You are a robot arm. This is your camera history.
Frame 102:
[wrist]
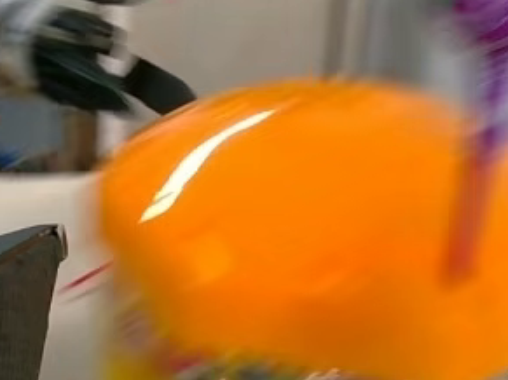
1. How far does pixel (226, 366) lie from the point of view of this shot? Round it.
17 cm
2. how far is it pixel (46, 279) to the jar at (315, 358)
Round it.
8 cm
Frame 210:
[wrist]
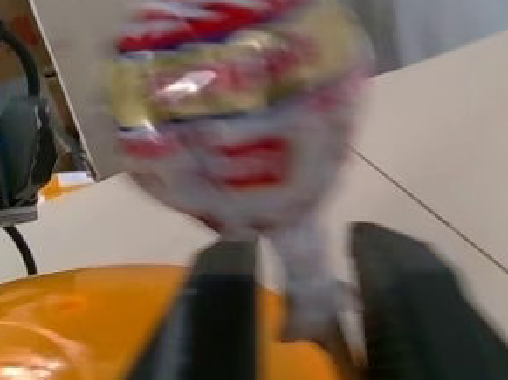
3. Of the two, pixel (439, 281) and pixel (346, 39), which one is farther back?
pixel (346, 39)
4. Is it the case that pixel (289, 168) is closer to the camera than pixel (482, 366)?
no
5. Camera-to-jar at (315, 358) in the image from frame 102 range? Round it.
16 cm
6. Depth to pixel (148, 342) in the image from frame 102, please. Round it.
18 cm
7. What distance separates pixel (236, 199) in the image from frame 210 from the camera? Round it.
11 cm
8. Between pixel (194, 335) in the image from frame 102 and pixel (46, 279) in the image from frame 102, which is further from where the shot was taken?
pixel (194, 335) in the image from frame 102
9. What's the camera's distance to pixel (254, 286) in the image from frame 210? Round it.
9 cm
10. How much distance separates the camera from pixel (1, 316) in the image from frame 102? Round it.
8 cm
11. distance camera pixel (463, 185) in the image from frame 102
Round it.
15 cm
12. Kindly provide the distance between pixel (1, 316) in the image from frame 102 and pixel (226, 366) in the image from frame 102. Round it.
9 cm
